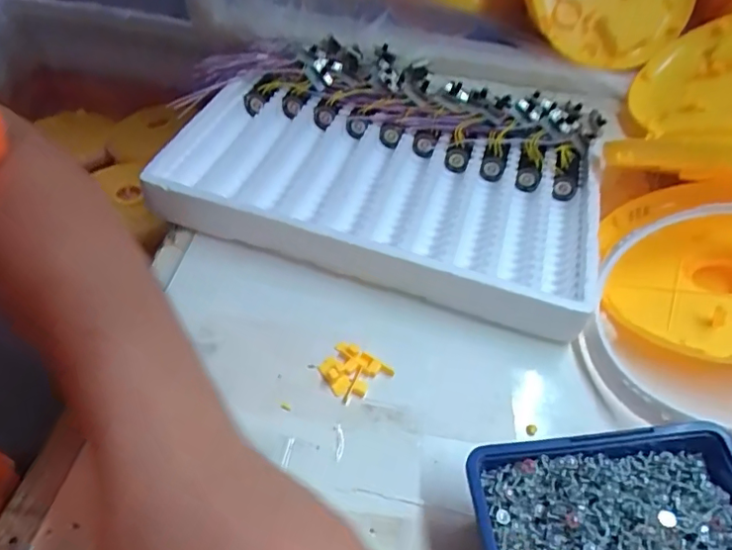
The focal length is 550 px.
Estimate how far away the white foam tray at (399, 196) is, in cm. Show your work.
Opposite edges: (147, 164), (596, 259)
Actual size ≈ 38.9 cm
Size in the image = √((596 - 147)² + (259 - 164)²) = 459 px
Distance = focal length × actual size / size in the image = 550 × 38.9 / 459 = 46.6 cm
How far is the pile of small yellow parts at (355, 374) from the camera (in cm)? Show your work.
Opposite edges: (323, 360), (365, 396)
Actual size ≈ 3.6 cm
Size in the image = √((365 - 323)² + (396 - 360)²) = 55 px
Distance = focal length × actual size / size in the image = 550 × 3.6 / 55 = 36.0 cm
